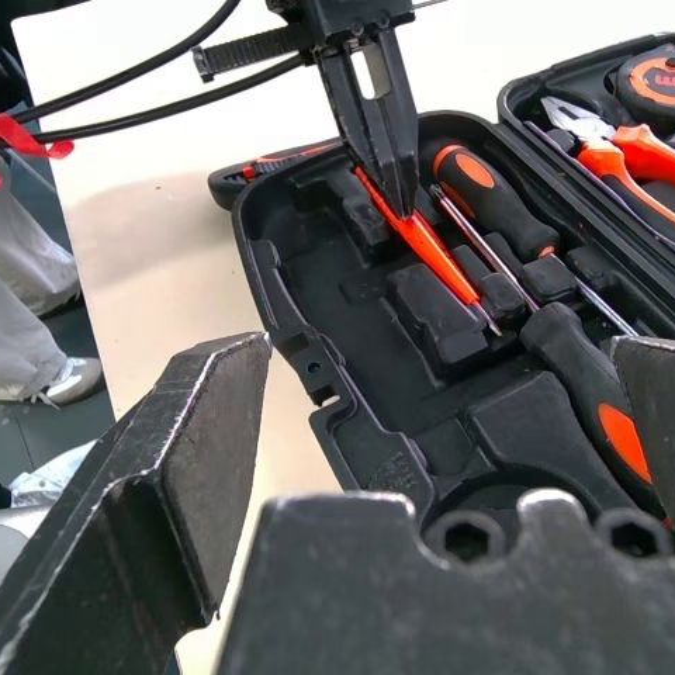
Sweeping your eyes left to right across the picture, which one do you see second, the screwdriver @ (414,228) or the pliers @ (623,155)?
the pliers
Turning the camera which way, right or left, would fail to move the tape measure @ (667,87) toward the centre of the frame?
left
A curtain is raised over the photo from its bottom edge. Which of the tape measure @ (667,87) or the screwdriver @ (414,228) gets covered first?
the screwdriver
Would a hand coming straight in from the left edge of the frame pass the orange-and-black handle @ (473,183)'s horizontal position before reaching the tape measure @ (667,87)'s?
yes
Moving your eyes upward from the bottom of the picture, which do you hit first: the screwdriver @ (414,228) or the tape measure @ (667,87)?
the screwdriver
